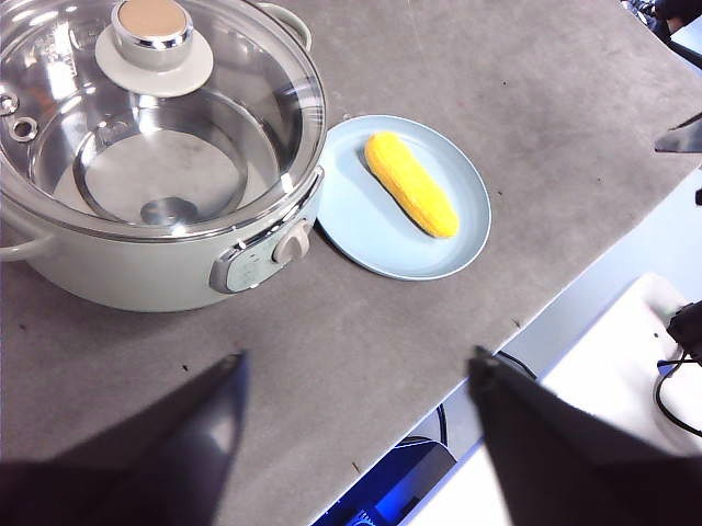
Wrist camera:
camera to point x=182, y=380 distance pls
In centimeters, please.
That's 39.9 cm.
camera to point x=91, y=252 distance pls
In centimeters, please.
That's 31.0 cm.
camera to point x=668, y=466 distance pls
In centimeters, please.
That's 6.1 cm.
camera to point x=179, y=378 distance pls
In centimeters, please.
That's 39.9 cm.
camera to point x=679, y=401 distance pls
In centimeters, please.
That's 59.8 cm.
